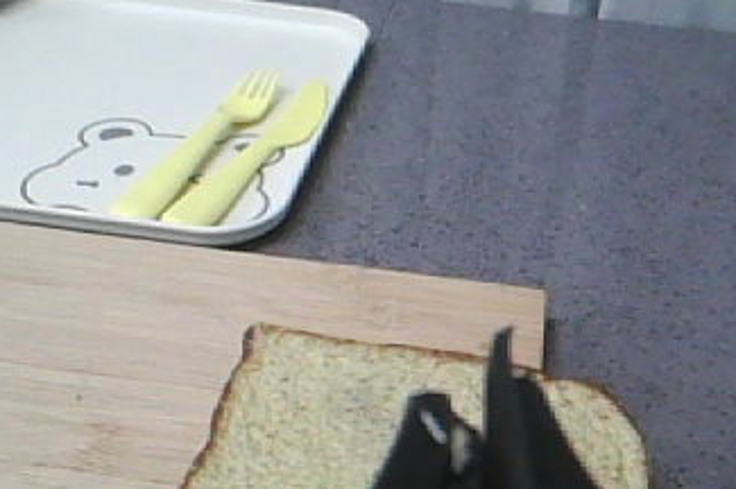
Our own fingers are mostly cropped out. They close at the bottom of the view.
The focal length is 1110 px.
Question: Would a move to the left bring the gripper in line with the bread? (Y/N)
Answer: Y

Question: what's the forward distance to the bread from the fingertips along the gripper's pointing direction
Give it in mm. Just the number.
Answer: 221

